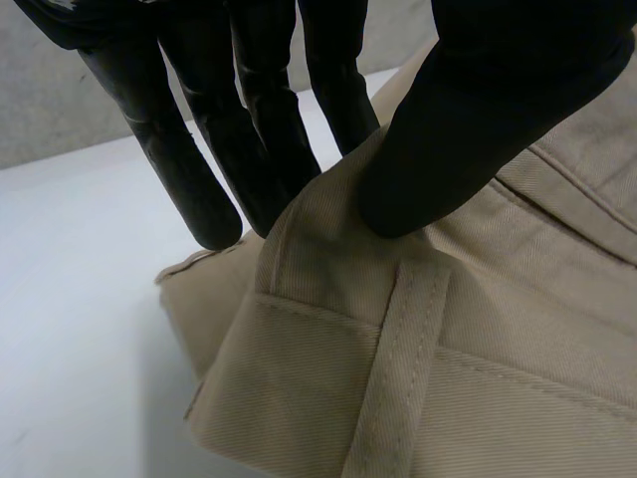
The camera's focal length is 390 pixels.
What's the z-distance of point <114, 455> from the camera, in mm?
It's about 158 millimeters away.
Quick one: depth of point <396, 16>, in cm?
76.6 centimeters or so.
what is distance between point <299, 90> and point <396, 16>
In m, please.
It comes to 0.248 meters.
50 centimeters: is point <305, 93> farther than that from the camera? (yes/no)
yes
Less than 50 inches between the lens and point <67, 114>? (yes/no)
yes
